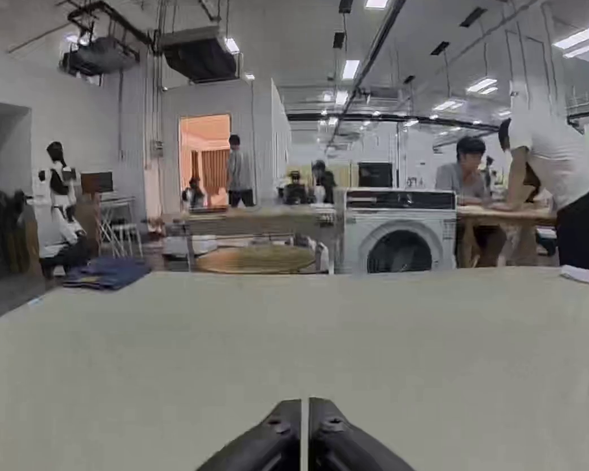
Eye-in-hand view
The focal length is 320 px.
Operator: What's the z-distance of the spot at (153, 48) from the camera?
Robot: 4967 millimetres
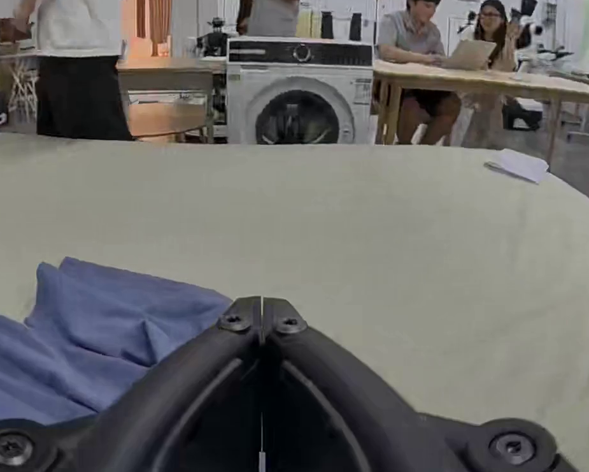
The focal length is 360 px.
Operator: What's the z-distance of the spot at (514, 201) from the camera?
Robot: 678 millimetres
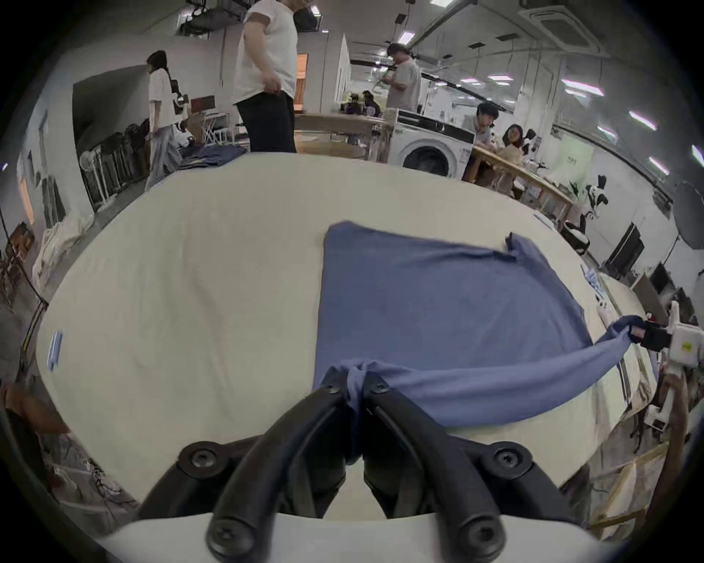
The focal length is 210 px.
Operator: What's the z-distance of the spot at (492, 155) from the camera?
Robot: 1147 millimetres
